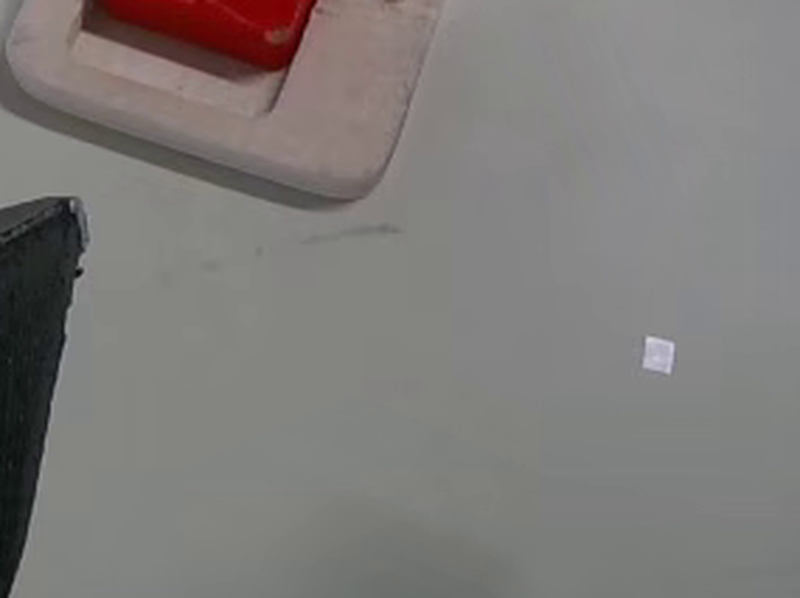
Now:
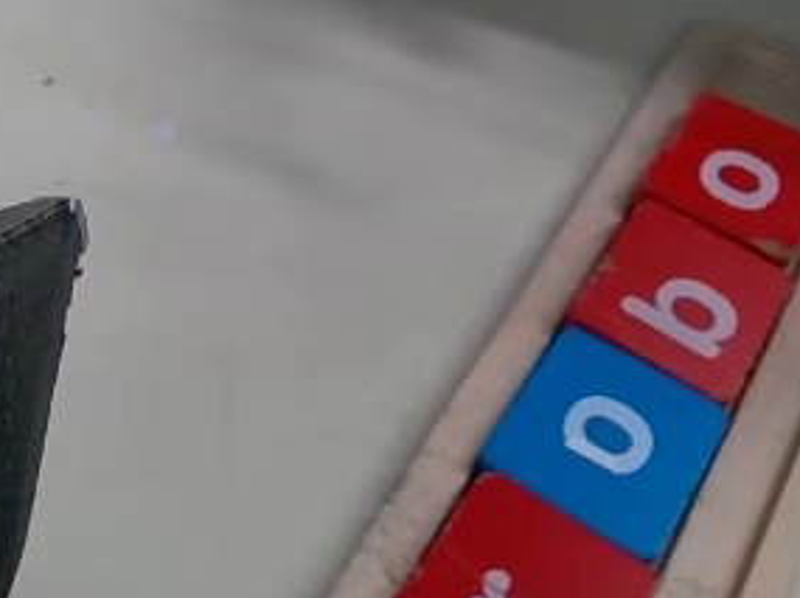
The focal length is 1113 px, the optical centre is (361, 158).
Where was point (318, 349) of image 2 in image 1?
out of view
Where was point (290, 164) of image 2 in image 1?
out of view
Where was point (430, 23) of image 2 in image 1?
out of view
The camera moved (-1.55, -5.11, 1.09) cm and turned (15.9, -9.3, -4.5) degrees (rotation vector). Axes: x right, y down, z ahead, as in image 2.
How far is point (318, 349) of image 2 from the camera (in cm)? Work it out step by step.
Same point in image 1: out of view, so can't triangulate
Depth ≈ 19.2 cm
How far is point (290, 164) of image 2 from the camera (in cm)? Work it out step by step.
Same point in image 1: out of view, so can't triangulate
Depth ≈ 21.8 cm
